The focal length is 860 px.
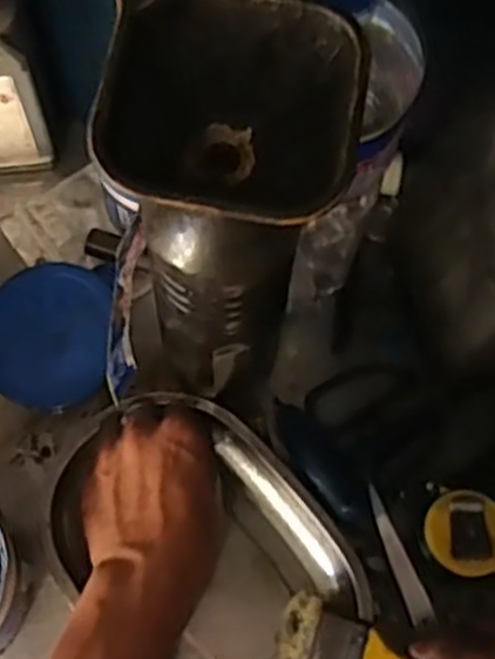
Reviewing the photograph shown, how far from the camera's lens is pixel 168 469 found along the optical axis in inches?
18.69

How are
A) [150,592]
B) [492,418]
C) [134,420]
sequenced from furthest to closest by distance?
[492,418] → [134,420] → [150,592]

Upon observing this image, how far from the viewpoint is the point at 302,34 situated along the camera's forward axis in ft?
1.09

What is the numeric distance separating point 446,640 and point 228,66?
0.988 ft

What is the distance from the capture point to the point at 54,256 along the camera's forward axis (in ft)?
2.03

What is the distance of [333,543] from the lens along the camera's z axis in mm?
539

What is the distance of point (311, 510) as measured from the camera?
54.6 centimetres

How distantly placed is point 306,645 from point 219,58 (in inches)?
13.48

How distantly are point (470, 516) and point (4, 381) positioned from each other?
1.048ft

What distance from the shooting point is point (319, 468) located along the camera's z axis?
0.56 m

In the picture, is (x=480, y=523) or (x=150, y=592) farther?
(x=480, y=523)

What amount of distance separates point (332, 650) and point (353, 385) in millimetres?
181

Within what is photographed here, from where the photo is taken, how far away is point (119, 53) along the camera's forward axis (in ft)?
1.01

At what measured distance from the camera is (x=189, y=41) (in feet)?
1.09

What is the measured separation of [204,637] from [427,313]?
0.836 feet

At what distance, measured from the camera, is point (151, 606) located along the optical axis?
44.7 cm

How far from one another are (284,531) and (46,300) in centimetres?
22.6

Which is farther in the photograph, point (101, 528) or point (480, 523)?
point (480, 523)

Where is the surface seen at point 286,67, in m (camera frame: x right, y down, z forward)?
(0.015, -0.104, 0.342)

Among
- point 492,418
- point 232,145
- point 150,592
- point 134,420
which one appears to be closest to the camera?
point 232,145

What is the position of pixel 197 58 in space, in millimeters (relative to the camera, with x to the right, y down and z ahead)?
(-20, -108, 339)

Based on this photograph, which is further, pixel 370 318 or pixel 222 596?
pixel 370 318

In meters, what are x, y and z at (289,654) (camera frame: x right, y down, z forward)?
(0.024, 0.192, 0.514)
